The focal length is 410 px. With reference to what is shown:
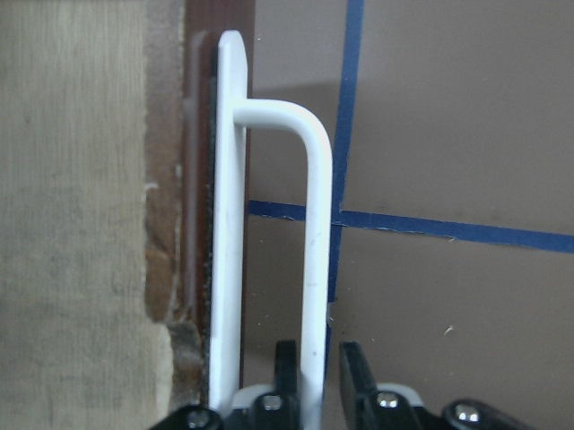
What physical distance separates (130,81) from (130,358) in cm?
11.2

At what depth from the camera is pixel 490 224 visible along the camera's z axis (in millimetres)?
235

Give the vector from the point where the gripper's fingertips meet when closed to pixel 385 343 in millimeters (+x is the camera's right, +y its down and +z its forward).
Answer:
(46, 21, 95)

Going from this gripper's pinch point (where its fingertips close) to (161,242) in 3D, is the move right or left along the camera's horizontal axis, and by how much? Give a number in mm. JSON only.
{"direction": "left", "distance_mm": 54}

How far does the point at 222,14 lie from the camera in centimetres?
14.4

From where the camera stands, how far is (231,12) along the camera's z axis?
0.15m

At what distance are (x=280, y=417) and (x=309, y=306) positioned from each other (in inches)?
1.58

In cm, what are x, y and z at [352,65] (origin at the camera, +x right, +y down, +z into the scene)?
(3.7, -9.0, 25.5)

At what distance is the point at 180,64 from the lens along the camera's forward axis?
133 millimetres

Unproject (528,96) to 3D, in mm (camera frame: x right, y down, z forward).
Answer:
(129, -64, 226)

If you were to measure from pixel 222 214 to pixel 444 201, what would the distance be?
0.494ft

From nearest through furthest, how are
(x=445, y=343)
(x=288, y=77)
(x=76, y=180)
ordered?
(x=76, y=180), (x=445, y=343), (x=288, y=77)

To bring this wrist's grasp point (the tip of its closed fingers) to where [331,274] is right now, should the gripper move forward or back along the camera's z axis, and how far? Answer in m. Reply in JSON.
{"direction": "forward", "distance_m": 0.105}

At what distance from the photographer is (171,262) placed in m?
0.14

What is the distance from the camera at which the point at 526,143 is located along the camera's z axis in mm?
227

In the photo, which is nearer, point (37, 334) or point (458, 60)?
point (37, 334)

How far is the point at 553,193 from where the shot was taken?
0.736 feet

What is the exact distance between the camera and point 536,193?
227 millimetres

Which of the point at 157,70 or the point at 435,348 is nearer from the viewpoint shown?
the point at 157,70

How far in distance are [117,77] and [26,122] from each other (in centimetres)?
5.5

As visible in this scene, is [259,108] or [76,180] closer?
[259,108]

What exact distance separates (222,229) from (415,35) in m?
0.18

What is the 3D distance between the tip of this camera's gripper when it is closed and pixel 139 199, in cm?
9.6

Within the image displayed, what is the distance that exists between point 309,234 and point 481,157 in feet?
0.47

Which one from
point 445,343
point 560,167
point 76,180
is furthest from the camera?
point 445,343

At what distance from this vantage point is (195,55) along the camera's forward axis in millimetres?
135

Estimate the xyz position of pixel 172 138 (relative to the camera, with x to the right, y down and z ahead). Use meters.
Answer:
(-0.039, -0.024, 0.135)
